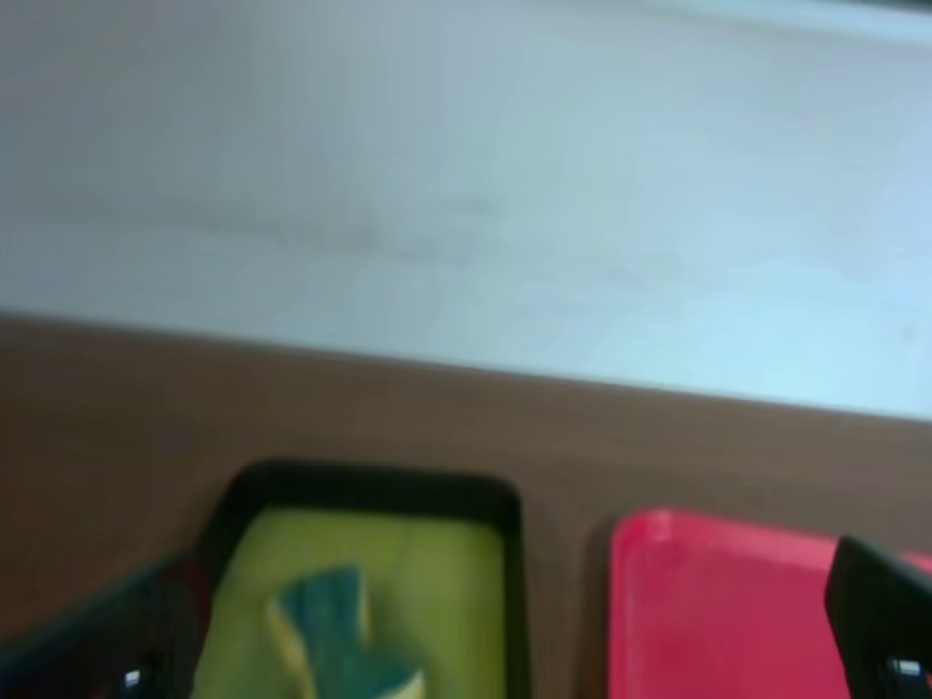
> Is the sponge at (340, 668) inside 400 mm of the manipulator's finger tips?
Yes
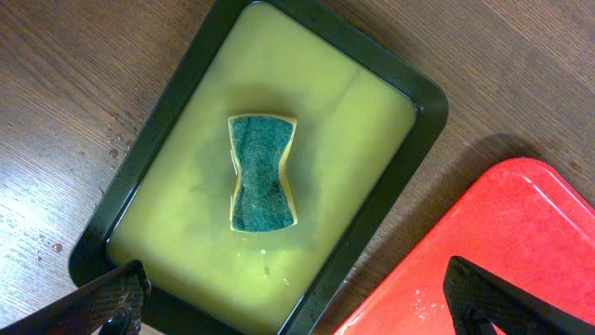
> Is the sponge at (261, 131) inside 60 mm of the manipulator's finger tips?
No
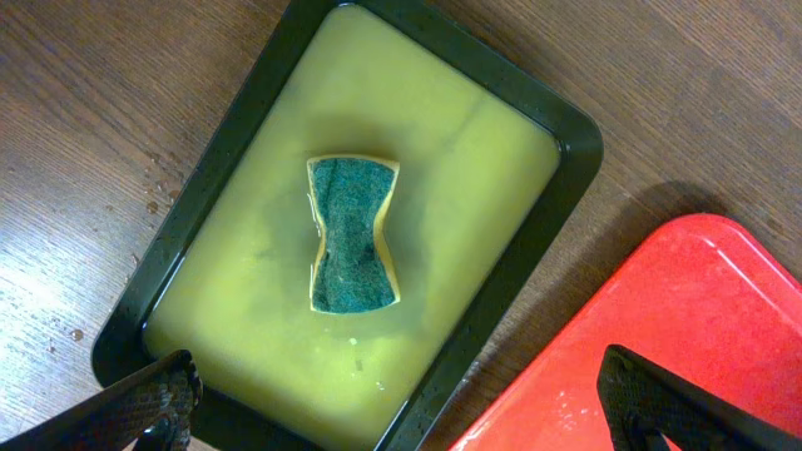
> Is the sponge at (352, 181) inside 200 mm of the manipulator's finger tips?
Yes
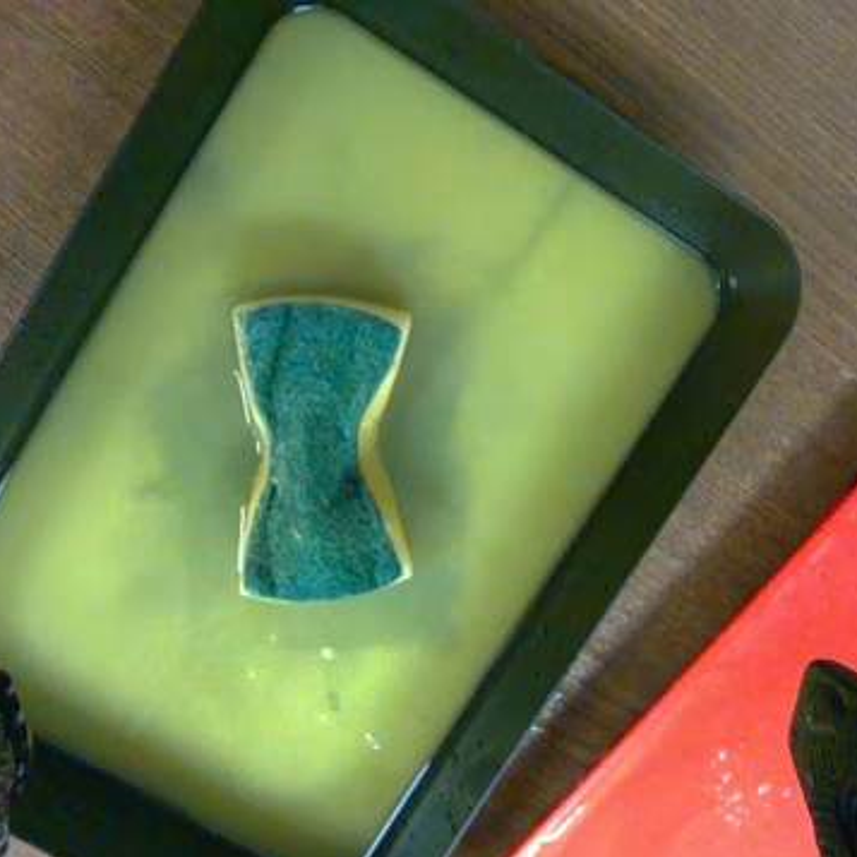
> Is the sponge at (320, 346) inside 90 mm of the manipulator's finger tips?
No
